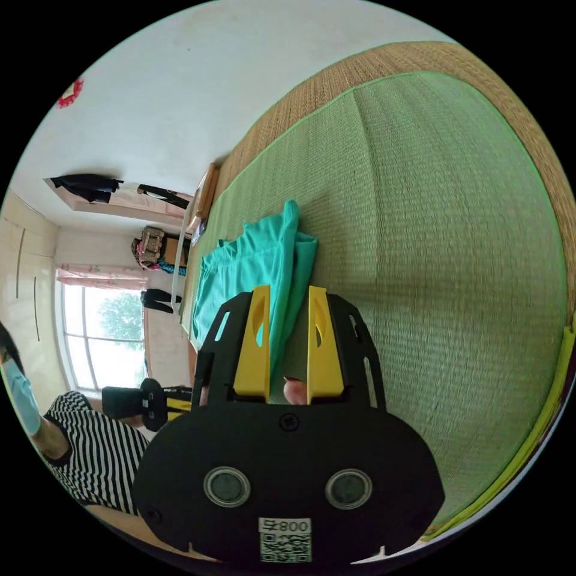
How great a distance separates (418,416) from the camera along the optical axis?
116mm

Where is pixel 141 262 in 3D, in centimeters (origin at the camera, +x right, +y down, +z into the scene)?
(-232.7, -48.8, 201.5)

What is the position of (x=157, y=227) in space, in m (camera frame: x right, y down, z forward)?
(-2.073, -1.044, 2.050)

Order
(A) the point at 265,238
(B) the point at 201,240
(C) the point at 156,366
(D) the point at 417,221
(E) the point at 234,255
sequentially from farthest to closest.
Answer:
(C) the point at 156,366 → (B) the point at 201,240 → (E) the point at 234,255 → (A) the point at 265,238 → (D) the point at 417,221

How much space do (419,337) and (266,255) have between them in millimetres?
280

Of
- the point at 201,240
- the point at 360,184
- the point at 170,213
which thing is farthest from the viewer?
the point at 170,213

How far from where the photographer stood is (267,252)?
1.040 ft

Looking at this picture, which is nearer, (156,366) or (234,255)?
(234,255)

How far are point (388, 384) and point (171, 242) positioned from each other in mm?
3195

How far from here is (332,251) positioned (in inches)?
8.87

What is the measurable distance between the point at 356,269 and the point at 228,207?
598mm

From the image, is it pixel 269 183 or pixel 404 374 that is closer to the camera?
pixel 404 374

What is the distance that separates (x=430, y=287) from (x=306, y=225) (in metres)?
0.206

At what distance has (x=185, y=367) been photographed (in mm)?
3234

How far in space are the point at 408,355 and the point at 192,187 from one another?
165.8 cm

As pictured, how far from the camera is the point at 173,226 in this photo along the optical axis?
6.779 ft

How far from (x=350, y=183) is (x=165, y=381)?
4553 mm

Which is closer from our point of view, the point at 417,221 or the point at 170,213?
the point at 417,221

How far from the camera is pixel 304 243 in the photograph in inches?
9.37

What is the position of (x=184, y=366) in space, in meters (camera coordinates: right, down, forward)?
(-2.406, 1.681, 3.219)

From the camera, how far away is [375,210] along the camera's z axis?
0.177 metres

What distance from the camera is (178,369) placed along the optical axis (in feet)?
10.259

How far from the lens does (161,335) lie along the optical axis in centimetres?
290.2
